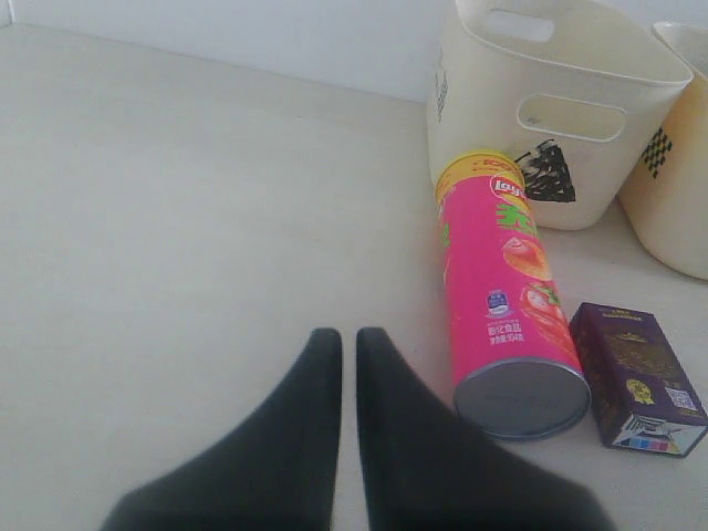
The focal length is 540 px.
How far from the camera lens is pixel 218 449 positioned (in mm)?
68

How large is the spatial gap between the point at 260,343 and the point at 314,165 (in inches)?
8.67

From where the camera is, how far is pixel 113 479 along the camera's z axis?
255 mm

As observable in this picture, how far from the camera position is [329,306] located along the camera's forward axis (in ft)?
1.190

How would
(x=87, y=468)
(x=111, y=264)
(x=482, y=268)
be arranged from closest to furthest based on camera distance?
(x=87, y=468)
(x=482, y=268)
(x=111, y=264)

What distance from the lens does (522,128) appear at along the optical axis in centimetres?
41.1

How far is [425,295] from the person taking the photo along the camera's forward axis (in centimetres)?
38.7

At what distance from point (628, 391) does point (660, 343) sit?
0.173ft

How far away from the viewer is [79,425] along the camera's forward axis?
0.272 m

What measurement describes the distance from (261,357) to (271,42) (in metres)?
0.436

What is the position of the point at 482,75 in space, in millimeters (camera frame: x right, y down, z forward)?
(96, -121, 402)

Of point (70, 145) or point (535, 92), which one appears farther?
point (70, 145)

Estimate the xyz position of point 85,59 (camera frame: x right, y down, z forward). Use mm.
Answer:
(-291, -199, 601)

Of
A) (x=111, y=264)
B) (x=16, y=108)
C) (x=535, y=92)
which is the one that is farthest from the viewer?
(x=16, y=108)

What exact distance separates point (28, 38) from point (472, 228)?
22.03 inches

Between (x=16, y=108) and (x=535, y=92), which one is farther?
(x=16, y=108)

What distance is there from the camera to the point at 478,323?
0.959 ft

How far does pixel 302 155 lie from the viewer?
0.515 metres

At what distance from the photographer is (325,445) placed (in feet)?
0.234

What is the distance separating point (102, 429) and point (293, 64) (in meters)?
0.487

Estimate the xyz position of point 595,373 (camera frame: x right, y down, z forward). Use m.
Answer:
(0.143, 0.078, 0.323)

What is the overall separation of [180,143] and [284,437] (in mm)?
464
